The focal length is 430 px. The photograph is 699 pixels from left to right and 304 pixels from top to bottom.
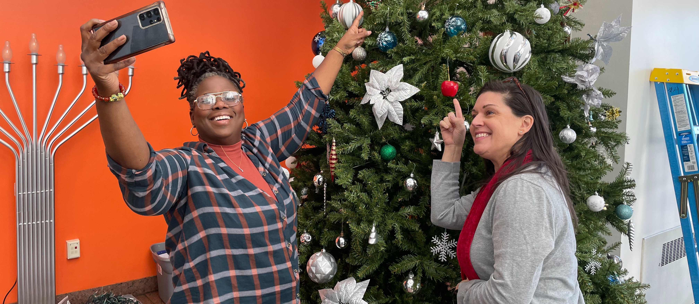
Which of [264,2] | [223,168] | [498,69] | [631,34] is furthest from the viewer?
[264,2]

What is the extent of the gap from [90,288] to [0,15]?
5.95 feet

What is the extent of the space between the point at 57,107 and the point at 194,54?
38.4 inches

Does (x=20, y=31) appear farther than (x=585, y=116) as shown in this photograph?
Yes

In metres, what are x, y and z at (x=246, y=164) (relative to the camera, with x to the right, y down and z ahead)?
(-0.29, 0.04, 1.23)

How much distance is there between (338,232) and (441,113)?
0.57 metres

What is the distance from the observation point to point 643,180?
2.41 metres

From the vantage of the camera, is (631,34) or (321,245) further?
(631,34)

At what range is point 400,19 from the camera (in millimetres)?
1474

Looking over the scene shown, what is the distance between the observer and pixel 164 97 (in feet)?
10.2

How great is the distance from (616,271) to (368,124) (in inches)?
44.8

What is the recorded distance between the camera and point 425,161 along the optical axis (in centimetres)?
151

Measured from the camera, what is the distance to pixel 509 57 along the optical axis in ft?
4.52

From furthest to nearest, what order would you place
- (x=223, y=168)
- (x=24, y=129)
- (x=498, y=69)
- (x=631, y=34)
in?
(x=24, y=129)
(x=631, y=34)
(x=498, y=69)
(x=223, y=168)

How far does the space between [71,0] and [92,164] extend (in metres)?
1.06

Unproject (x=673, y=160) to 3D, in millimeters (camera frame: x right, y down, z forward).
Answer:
(1733, 45, 2320)

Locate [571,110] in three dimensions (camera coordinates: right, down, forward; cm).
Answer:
(81, -15, 158)

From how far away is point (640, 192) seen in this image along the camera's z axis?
2395mm

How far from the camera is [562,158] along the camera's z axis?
5.15ft

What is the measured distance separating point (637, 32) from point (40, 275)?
372 cm

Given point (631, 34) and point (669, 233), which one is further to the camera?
point (669, 233)

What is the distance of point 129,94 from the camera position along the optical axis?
3.02 metres

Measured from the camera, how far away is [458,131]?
1396mm
